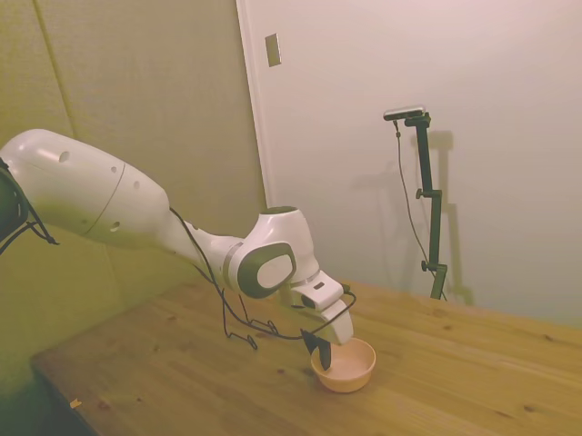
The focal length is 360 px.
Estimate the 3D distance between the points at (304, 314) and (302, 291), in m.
0.076
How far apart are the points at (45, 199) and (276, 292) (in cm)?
45.3
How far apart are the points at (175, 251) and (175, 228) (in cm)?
4.0
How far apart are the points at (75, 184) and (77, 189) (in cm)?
0.6
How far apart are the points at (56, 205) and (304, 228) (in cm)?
36.9
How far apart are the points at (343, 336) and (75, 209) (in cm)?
45.4
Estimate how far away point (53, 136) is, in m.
0.402
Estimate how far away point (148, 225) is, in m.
0.455
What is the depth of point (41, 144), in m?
0.387
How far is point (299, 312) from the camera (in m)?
0.692
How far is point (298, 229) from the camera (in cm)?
62.0
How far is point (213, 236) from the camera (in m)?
0.653
